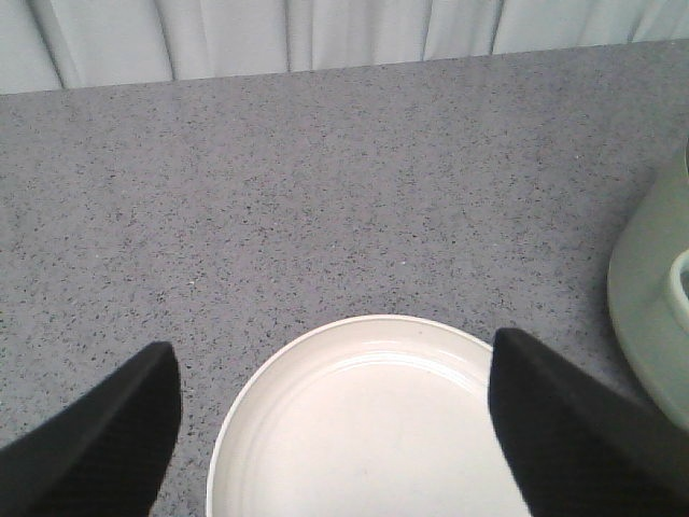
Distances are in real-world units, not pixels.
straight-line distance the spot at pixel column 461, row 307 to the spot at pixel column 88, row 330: 10.4 inches
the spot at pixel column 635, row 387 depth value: 13.4 inches
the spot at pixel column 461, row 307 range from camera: 15.2 inches
